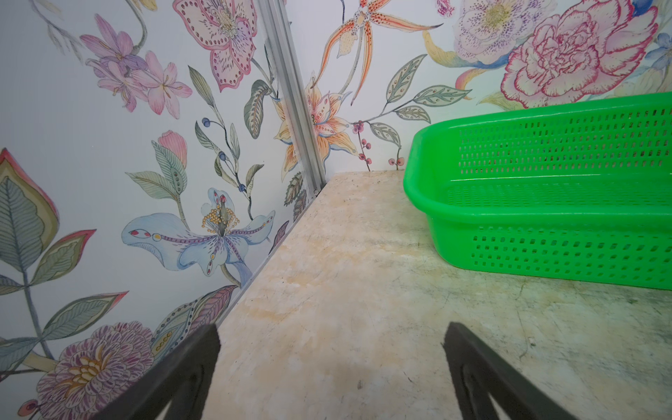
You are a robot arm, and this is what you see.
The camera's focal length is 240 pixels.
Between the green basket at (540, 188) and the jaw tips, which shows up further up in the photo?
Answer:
the green basket at (540, 188)
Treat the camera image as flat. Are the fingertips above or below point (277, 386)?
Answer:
above
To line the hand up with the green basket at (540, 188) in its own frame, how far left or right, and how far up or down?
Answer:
right: 30.3 cm, down: 4.7 cm
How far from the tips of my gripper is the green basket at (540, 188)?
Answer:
about 39.8 cm
